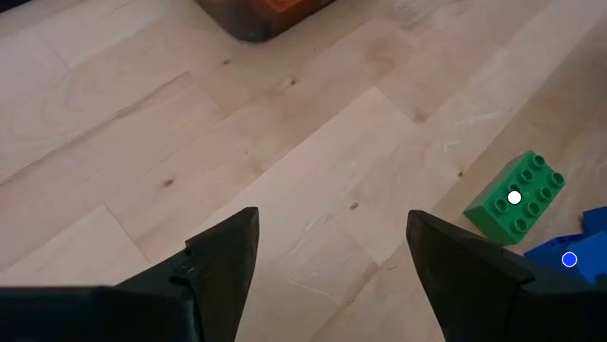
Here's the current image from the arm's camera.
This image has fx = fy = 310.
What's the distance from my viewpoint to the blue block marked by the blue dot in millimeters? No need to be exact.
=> The blue block marked by the blue dot sits about 185 mm away.
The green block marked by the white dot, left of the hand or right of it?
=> Right, no doubt.
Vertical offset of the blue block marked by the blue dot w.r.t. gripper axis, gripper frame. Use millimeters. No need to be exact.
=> The blue block marked by the blue dot is 56 mm down.
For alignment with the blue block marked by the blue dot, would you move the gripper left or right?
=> Hmm, right.
